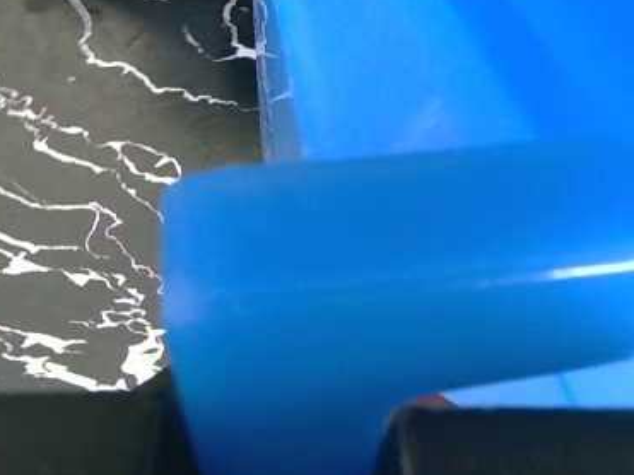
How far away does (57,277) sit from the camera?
0.234 m

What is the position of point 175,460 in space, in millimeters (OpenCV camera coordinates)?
(-10, 16, 47)

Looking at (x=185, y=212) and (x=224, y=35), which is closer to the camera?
(x=185, y=212)

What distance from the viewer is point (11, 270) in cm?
22.7

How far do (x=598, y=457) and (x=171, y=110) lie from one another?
17.6 cm

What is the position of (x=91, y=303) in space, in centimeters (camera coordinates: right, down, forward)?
(-8.4, 2.4, 24.8)

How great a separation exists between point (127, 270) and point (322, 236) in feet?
0.673

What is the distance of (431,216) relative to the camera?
0.049 metres

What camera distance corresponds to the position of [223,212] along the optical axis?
49 mm

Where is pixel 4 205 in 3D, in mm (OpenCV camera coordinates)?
(-98, -10, 208)

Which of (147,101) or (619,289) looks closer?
(619,289)

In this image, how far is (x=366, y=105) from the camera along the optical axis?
69 mm

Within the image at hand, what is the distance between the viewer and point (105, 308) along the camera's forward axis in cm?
25.2

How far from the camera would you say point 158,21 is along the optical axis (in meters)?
0.178

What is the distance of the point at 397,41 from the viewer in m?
0.077

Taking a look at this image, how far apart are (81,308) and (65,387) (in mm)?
49

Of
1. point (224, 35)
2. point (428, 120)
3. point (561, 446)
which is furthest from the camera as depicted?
point (224, 35)

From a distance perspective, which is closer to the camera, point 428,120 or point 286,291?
point 286,291

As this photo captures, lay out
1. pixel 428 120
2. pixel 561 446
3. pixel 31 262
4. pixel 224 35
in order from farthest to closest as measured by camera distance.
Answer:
pixel 31 262, pixel 224 35, pixel 428 120, pixel 561 446

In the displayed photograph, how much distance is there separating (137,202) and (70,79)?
0.050m

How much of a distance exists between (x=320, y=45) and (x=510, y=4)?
2.2 cm

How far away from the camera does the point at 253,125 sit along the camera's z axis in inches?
8.29

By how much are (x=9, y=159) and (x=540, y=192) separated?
18.3 centimetres
